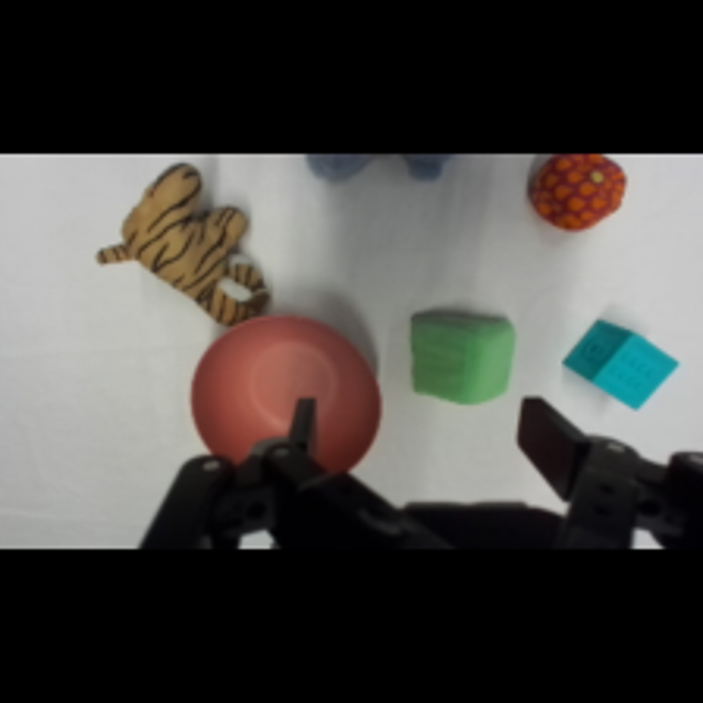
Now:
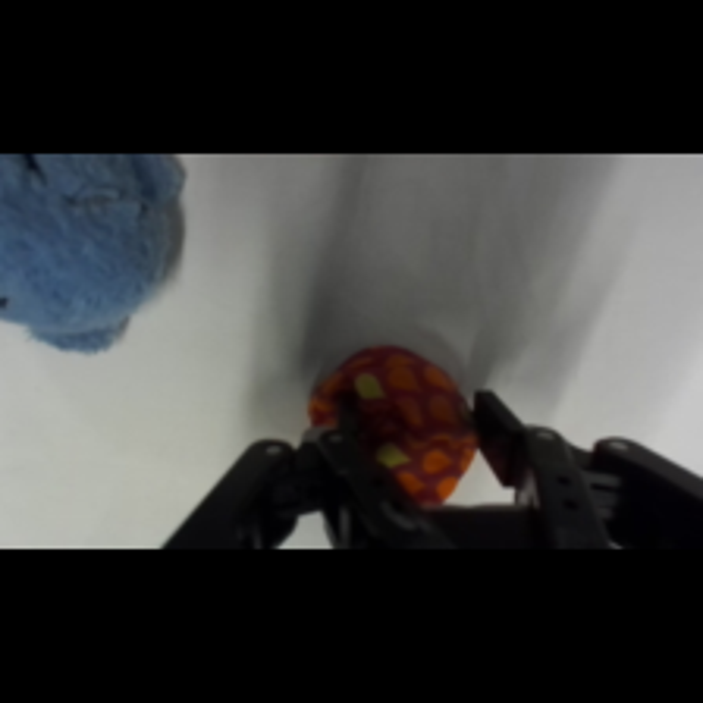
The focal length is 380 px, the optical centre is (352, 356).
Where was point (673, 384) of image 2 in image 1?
out of view
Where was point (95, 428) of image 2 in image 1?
[421, 227]
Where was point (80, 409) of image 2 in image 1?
[416, 217]
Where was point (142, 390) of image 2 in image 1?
[444, 203]
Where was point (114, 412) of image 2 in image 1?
[430, 217]
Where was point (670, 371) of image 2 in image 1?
out of view
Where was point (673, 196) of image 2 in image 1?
out of view
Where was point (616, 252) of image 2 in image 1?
out of view
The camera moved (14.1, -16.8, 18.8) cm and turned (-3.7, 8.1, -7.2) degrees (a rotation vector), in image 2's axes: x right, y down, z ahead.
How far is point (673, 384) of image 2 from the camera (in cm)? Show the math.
In image 1: out of view, so can't triangulate
Depth by eye ≈ 17.9 cm
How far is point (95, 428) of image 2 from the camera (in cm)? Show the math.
In image 1: (421, 227)
Lens distortion: small
Corrected for the turn = (421, 227) rotated by (3.7, -8.1, 7.2) degrees = (385, 208)
Shift in x = 385 - 95 = 290 px
Pixels from centre = 385 - 352 = 33 px
Depth = (focal length * move right - pixels from centre * move ahead) / shift = (380 * 14.1 - 33 * 18.8) / 290 = (5358 - 620.4) / 290 = 4737.6 / 290 = 16.3 cm
